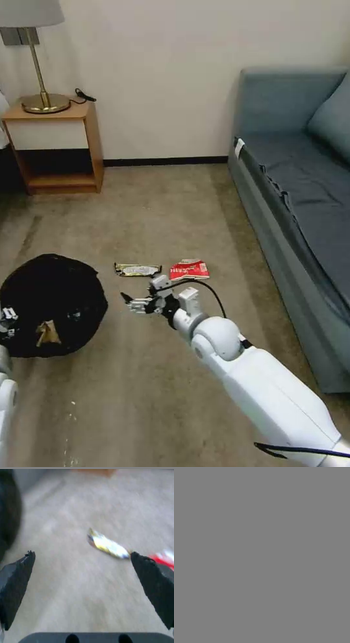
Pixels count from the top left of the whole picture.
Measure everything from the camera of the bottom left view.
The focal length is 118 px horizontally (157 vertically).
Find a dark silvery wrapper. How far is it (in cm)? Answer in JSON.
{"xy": [107, 546], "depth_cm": 48.2}
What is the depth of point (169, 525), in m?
0.559
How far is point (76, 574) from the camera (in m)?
0.433
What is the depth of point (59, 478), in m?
1.014
